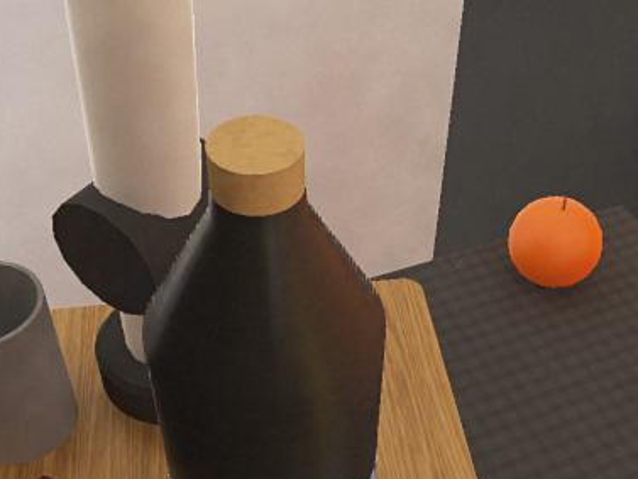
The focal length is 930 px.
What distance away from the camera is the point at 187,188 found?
1.626 ft

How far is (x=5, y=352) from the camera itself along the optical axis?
1.667 feet

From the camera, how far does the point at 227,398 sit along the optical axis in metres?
0.306

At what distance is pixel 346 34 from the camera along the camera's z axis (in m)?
0.918

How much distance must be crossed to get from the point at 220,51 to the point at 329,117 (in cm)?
14.7

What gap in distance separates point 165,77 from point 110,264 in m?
0.118

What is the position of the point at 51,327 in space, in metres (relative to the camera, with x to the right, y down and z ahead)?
(-0.152, 0.051, 0.540)

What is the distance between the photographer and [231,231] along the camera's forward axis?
29.2cm

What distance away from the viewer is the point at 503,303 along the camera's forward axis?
26.36 inches

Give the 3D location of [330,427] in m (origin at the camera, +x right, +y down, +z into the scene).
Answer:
(0.004, 0.065, 0.322)

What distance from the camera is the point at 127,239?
483 mm

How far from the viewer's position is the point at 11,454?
0.561 m

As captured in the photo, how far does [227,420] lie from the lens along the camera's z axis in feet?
1.017

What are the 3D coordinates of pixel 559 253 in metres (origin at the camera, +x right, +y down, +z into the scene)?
(0.167, 0.009, 0.641)
